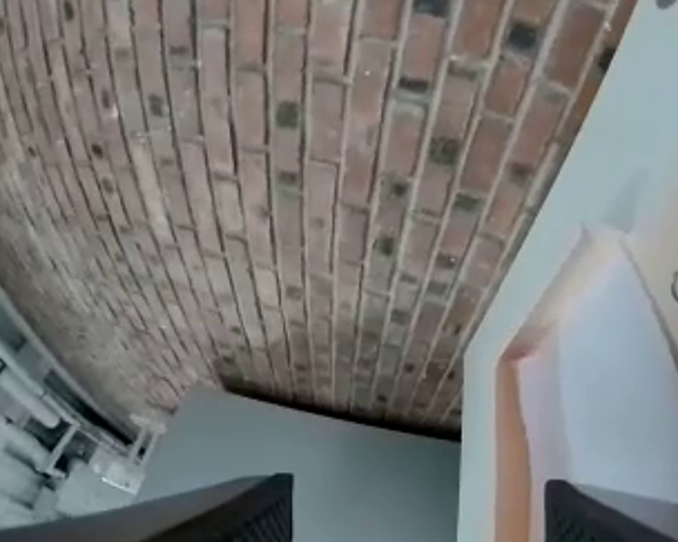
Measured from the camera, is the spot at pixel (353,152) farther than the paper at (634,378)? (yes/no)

Yes.

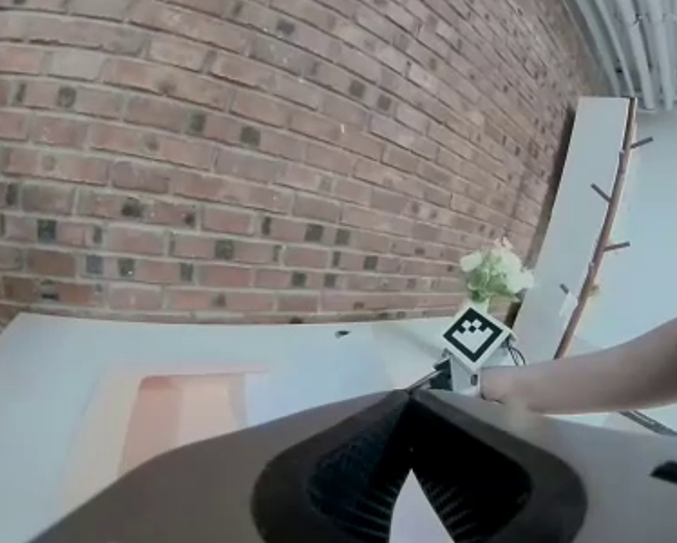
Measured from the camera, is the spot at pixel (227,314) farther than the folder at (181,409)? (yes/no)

Yes.

